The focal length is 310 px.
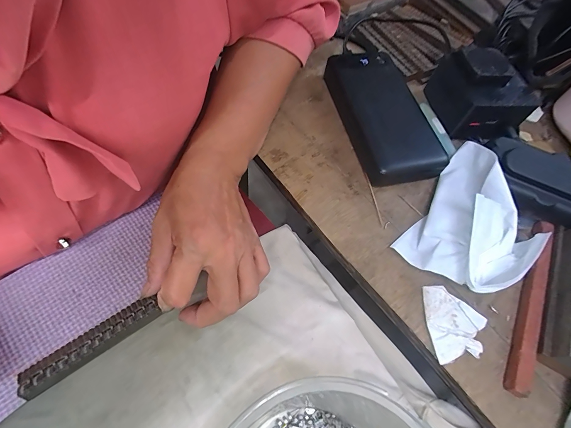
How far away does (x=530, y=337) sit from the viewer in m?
0.22

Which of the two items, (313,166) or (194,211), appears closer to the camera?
(194,211)

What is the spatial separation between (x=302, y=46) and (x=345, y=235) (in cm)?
17.8

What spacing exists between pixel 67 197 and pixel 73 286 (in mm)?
100

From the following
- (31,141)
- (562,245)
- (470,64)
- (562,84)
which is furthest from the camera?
(562,84)

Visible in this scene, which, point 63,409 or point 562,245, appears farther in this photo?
point 562,245

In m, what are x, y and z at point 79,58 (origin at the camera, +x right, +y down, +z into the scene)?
(-0.101, -0.076, 0.151)

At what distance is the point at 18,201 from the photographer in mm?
192

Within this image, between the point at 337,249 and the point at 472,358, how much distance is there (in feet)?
0.41

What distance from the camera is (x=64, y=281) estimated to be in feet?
0.81

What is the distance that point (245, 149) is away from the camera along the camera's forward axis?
10.59 inches

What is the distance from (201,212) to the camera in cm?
21.4

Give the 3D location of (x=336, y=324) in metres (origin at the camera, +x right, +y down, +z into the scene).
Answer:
(0.041, 0.089, 0.247)

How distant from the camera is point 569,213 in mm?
253

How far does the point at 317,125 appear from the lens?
12.32 inches

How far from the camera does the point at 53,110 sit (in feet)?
0.53

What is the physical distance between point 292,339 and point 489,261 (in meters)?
0.17

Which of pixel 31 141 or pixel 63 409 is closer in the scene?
pixel 31 141

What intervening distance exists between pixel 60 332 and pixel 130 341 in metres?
0.05

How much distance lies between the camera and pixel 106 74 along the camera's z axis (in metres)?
0.16

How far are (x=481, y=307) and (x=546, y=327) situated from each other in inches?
1.58

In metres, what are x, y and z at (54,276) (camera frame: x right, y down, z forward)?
(-0.187, 0.051, 0.249)

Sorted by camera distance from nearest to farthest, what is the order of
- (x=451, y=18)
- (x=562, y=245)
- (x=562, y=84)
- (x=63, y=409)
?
(x=63, y=409)
(x=562, y=245)
(x=562, y=84)
(x=451, y=18)
